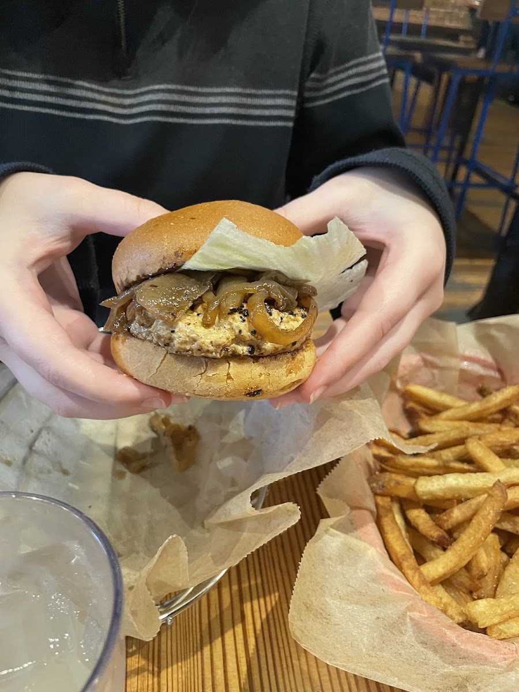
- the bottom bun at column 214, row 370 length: 9.6 cm
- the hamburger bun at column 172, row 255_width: 10.7 cm
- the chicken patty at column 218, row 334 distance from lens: 32.7 cm
